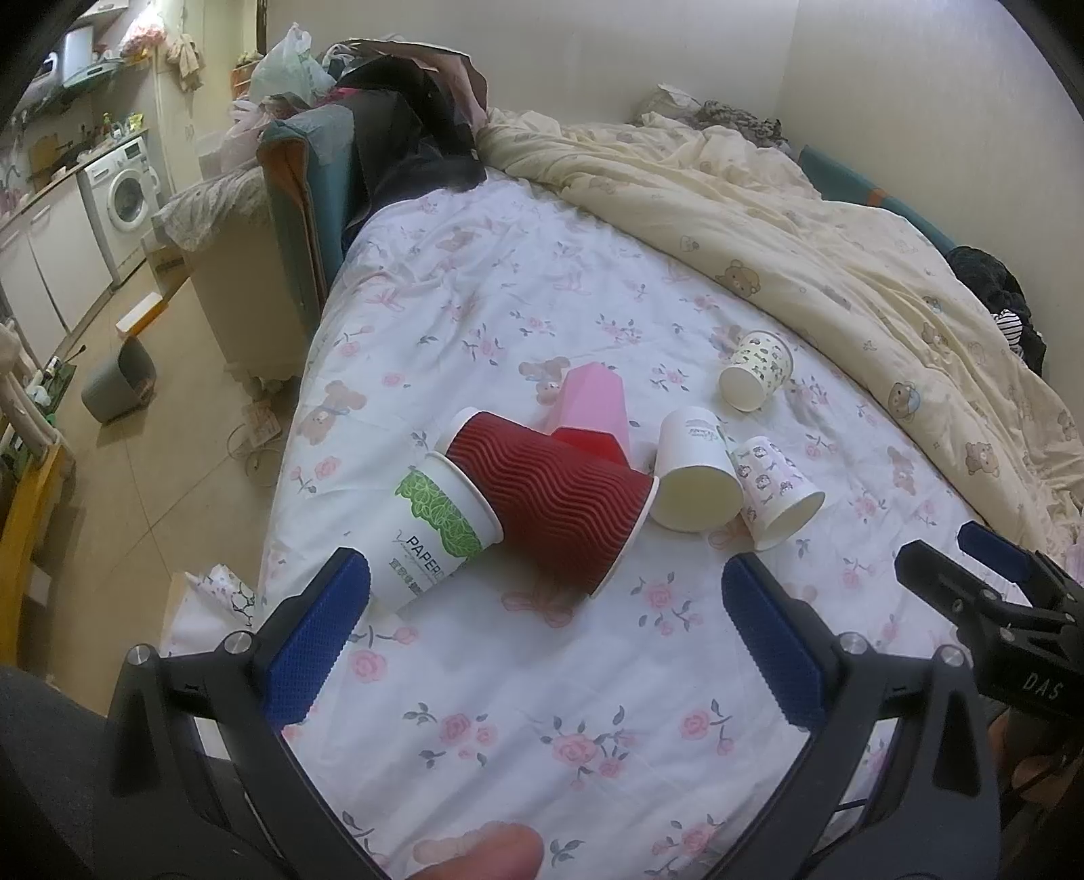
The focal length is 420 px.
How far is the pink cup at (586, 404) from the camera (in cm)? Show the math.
Physical size ≈ 5.6 cm
Endpoints: (559, 393), (628, 422)
Size in pixels = √((628 − 559)² + (422 − 393)²) = 75 px
Distance = focal length × physical size / size in pixels = 420 × 5.6 / 75 = 31.4 cm
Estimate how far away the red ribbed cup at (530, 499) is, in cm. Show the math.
Physical size ≈ 10.2 cm
Endpoints: (464, 473), (632, 540)
Size in pixels = √((632 − 464)² + (540 − 473)²) = 181 px
Distance = focal length × physical size / size in pixels = 420 × 10.2 / 181 = 23.7 cm
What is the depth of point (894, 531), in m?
0.308
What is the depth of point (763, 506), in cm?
27.2
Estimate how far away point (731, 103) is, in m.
1.152
